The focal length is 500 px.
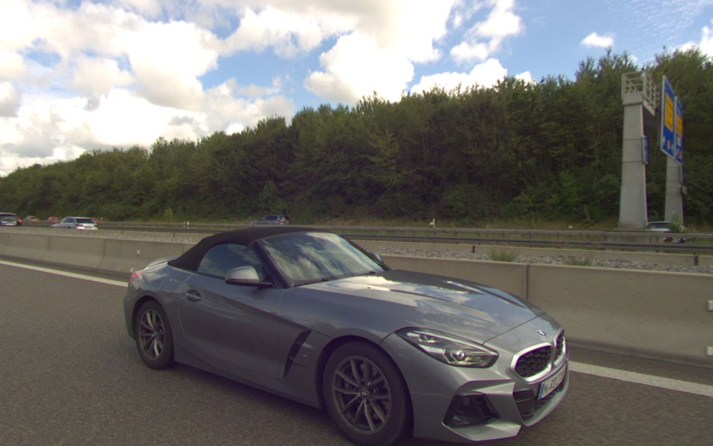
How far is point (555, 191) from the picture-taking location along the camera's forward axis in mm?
48591

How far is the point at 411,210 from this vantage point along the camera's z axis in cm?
5597

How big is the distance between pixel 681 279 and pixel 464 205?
46.4 metres

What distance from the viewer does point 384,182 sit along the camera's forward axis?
57.1 meters

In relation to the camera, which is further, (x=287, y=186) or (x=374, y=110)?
(x=287, y=186)

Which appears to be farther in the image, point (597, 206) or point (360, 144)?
point (360, 144)

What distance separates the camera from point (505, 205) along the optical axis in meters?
50.5

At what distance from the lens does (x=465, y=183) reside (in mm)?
53820

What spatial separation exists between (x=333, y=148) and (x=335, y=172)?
477 cm

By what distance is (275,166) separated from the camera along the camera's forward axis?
71.7 metres

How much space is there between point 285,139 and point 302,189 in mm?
9685

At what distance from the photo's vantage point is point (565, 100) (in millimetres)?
46409

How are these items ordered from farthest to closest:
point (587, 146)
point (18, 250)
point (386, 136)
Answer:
point (386, 136) → point (587, 146) → point (18, 250)

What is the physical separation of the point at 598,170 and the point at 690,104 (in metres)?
8.23

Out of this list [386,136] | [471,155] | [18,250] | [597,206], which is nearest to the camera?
[18,250]

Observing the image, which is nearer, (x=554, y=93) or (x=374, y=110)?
(x=554, y=93)

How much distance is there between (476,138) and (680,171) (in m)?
17.0

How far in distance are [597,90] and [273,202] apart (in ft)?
134

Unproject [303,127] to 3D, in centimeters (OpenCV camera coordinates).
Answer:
(-777, -1366, 7282)

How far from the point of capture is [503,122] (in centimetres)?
4964

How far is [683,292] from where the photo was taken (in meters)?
5.21

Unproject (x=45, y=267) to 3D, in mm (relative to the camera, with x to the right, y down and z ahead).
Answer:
(-8221, 1157, 12767)

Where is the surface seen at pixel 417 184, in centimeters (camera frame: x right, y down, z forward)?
(665, -421, 5608)
